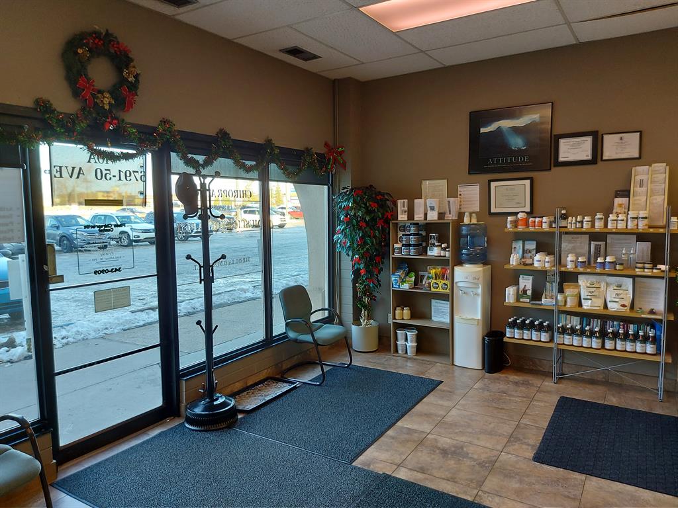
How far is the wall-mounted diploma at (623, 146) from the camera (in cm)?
409.0
